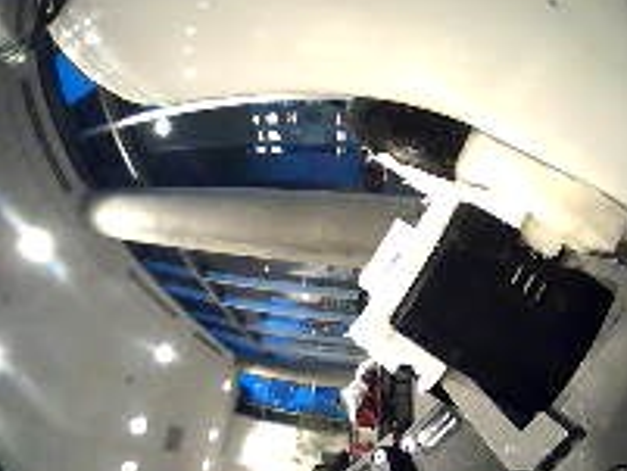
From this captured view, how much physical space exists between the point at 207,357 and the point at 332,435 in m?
3.591

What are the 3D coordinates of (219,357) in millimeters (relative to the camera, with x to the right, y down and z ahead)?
(-2472, 3116, 5564)

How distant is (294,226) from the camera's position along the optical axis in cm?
168.6

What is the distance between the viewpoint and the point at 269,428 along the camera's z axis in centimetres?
506.9

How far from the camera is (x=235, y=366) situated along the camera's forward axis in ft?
19.494

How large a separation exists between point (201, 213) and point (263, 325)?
3899 millimetres

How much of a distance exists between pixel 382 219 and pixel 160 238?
6.552ft

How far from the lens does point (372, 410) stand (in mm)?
1379

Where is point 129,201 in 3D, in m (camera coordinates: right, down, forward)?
(-1.890, -0.336, 2.078)

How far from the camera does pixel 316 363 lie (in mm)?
5888

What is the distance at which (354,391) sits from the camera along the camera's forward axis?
1.567 metres

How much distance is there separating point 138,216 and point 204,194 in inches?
31.27

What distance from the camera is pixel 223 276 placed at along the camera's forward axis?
3809 mm

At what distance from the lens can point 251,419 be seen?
17.438ft

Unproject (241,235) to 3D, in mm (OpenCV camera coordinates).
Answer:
(-551, 1, 1797)

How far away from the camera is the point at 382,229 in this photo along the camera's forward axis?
61.70 inches
